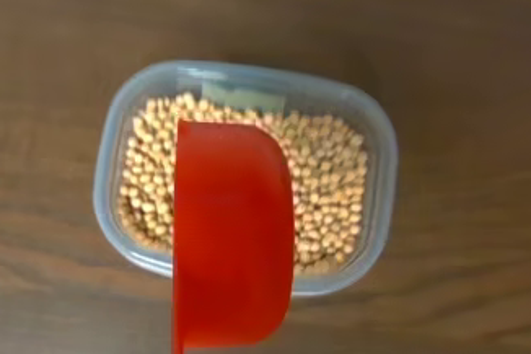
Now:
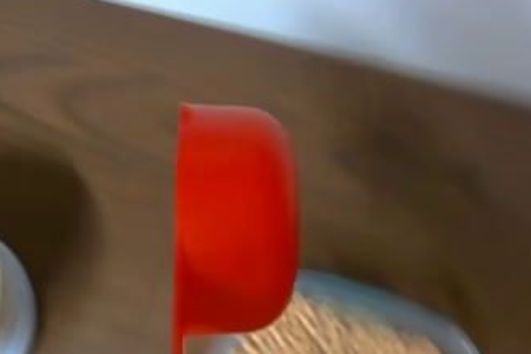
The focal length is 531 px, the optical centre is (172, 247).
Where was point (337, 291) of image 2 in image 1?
[220, 73]
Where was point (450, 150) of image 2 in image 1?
out of view
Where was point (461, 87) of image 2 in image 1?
out of view
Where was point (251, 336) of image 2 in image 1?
[138, 146]
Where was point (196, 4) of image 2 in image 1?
out of view
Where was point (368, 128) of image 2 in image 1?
out of view
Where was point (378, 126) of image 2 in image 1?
out of view
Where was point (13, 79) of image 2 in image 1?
out of view
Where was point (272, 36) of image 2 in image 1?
out of view
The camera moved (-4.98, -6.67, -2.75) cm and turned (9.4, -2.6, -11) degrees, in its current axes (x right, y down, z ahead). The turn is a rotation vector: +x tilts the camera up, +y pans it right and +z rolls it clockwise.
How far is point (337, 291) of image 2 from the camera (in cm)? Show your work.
In image 1: (220, 73)
Lens distortion: small
With the camera's turn undone = (220, 73) rotated by (-9.4, 2.6, 11) degrees = (265, 178)
Disparity in y = 178 - 291 = -113 px
Pixels from centre = 178 - 247 = -69 px
Depth = (focal length * move down - pixels from centre * move ahead) / disparity = (531 * (-6.67) - (-69) * (-2.75)) / (-113) = (-3541.77 - 189.75) / (-113) = -3731.52 / (-113) = 33.0 cm
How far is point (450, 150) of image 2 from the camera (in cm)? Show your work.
In image 1: out of view, so can't triangulate
Estimated depth: about 42.4 cm
